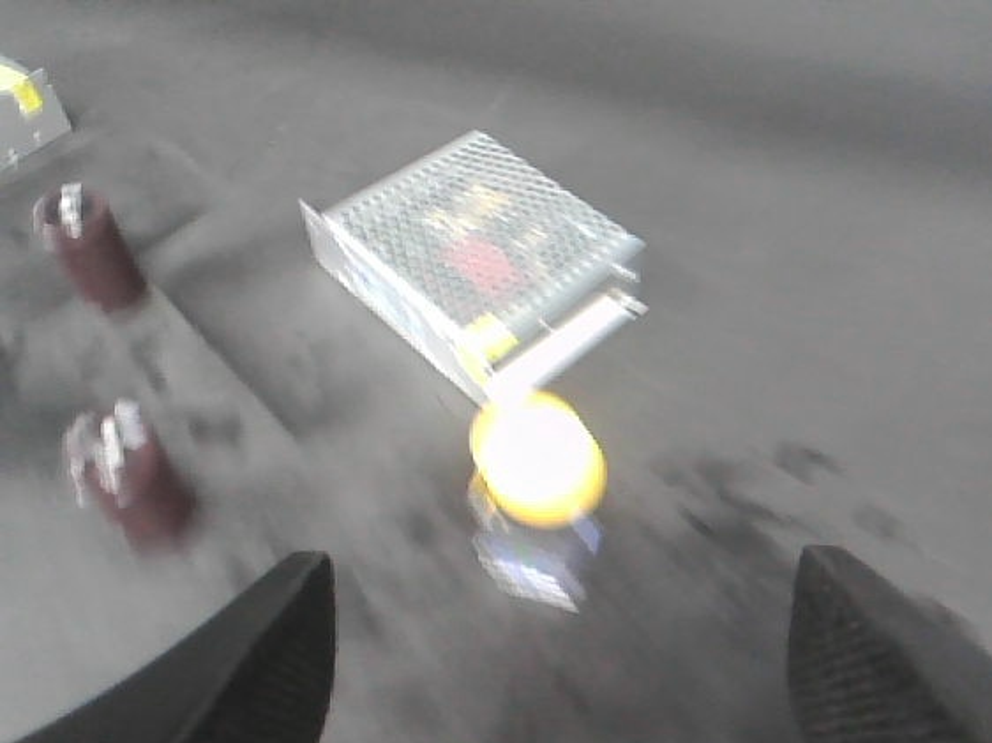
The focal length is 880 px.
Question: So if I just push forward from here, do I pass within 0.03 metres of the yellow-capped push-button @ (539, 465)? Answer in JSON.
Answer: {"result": false}

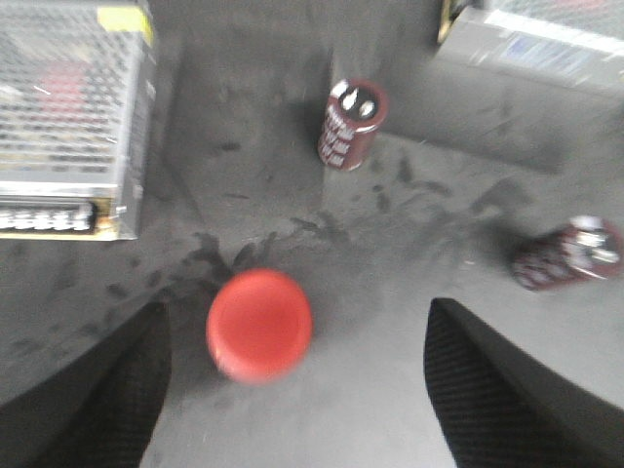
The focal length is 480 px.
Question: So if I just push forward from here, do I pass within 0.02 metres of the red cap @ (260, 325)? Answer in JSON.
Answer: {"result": false}

